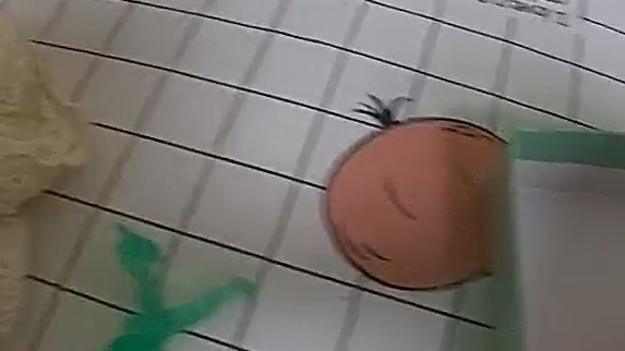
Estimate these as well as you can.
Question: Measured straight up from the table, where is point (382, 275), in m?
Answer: 0.000

